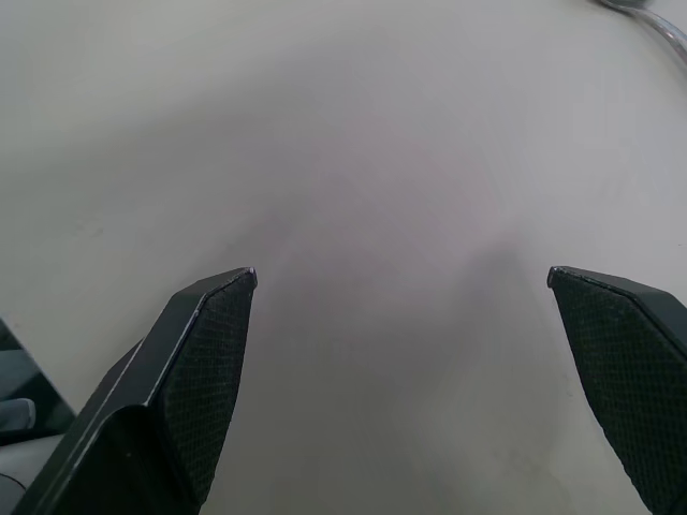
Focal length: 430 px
<question>The point at (643, 409) and the point at (505, 436): which is further from the camera?</question>
<answer>The point at (505, 436).</answer>
<question>distance the point at (185, 327) and the point at (505, 436)
Answer in inches.</question>
<answer>2.8 inches.</answer>
<question>How far away does the point at (588, 372) sit from the point where this was shot? Answer in inches.</question>
<answer>3.3 inches.</answer>
<question>How far off is the point at (32, 335) from whoever took this picture? Answer in inches.</question>
<answer>3.7 inches.</answer>
<question>need distance the point at (588, 372) to the point at (166, 354)
Answer in inches.</question>
<answer>3.1 inches.</answer>
<question>distance the point at (32, 335) and the point at (402, 268)
Answer in inches.</question>
<answer>3.6 inches.</answer>
<question>Less than 1 inch from the camera: is that where the point at (166, 354) is?</question>
<answer>No.</answer>
